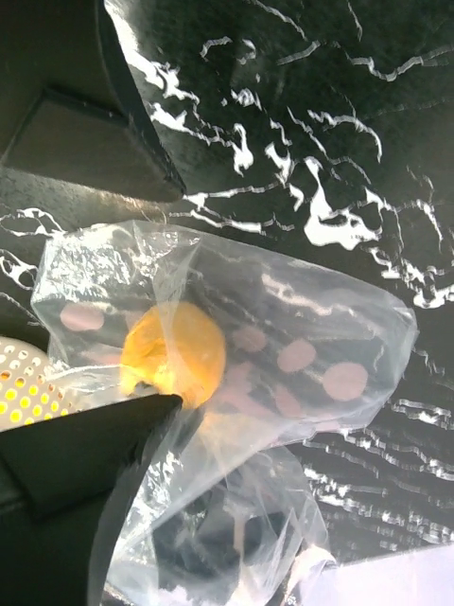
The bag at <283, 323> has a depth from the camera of 24.7 centimetres.
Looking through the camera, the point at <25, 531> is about 6.2 centimetres away.
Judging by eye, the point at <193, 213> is 20.6 centimetres from the camera.
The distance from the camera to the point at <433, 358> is 25.3 centimetres.
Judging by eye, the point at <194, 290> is 23.9 centimetres from the camera.
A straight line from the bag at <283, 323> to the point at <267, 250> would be 5.7 centimetres long.
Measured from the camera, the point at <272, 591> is 22.9 centimetres away.
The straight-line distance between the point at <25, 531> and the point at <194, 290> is 18.5 centimetres.
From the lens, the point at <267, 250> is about 21.5 centimetres away.
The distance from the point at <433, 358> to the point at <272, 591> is 18.4 centimetres.
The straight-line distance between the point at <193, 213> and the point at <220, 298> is 6.0 centimetres.
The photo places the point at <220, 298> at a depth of 24.1 centimetres.
